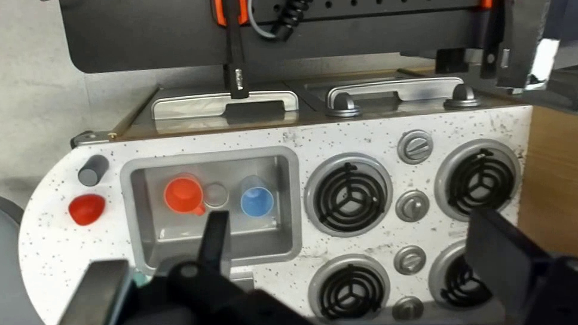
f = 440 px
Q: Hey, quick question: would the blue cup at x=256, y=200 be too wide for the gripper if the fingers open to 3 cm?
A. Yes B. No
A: A.
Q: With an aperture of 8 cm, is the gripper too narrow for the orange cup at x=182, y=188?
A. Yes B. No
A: B.
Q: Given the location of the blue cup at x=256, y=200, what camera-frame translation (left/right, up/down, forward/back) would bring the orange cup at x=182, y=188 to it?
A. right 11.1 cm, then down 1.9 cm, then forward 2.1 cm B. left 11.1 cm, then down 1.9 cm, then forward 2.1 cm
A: A.
